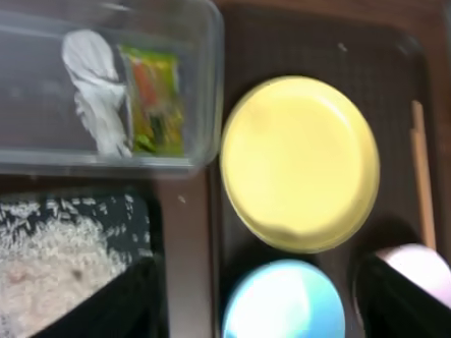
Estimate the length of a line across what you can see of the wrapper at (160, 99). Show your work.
Real size ≈ 4.2 cm
Endpoints: (130, 103), (179, 98)
Size in the image = √((179 − 130)² + (103 − 98)²) = 49 px
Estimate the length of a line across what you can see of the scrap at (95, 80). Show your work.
Real size ≈ 11.3 cm
Endpoints: (82, 29), (116, 156)
Size in the image = √((116 − 82)² + (156 − 29)²) = 131 px
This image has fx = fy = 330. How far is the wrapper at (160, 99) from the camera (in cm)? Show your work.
Depth = focal length × real size / size in the image = 330 × 4.2 / 49 = 28.3 cm
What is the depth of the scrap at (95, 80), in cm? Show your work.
Depth = focal length × real size / size in the image = 330 × 11.3 / 131 = 28.5 cm
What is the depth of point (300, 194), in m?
0.366
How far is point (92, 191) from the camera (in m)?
0.297
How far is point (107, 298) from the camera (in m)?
0.068
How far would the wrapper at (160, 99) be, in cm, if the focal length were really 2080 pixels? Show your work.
Depth = focal length × real size / size in the image = 2080 × 4.2 / 49 = 178.3 cm
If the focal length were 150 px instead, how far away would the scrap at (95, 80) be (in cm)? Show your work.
Depth = focal length × real size / size in the image = 150 × 11.3 / 131 = 12.9 cm
